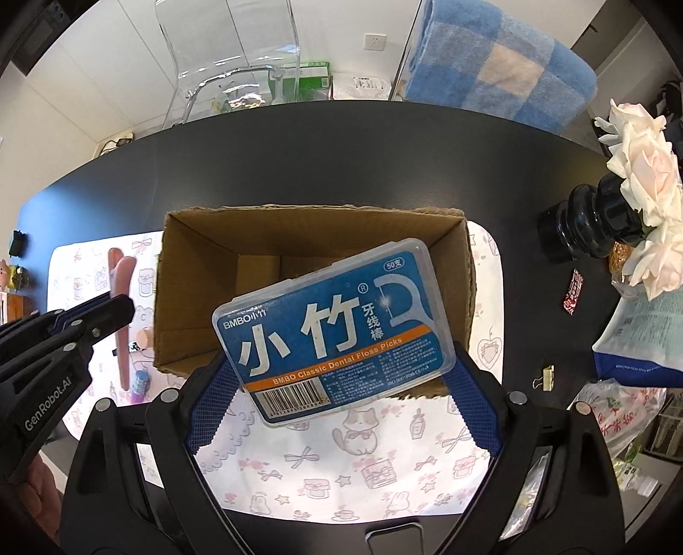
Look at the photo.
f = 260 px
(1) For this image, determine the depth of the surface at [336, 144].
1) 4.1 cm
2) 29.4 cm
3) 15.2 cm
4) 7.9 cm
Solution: 2
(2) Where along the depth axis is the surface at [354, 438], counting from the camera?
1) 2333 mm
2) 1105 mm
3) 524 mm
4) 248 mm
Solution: 4
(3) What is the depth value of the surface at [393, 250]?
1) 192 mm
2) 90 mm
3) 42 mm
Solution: 2
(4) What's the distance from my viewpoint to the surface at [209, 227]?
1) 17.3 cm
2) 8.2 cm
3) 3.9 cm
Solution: 1
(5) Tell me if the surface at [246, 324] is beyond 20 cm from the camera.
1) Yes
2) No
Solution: 2
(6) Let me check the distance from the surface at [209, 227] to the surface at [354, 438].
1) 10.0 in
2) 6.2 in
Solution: 1
